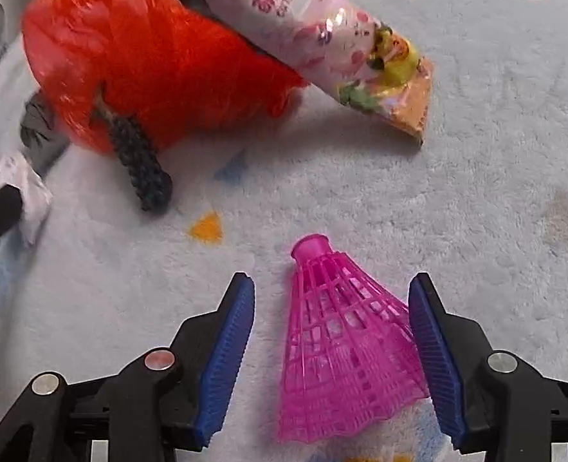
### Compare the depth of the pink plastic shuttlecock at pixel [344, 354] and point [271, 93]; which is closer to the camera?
pink plastic shuttlecock at pixel [344, 354]

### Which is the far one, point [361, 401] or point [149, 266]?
point [149, 266]

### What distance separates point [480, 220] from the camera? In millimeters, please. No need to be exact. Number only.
149

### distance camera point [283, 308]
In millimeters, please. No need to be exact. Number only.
152

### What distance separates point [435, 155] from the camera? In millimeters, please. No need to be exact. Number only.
160

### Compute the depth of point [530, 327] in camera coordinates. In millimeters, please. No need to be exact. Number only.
133

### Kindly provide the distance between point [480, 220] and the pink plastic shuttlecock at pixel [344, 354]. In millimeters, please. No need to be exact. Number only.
78

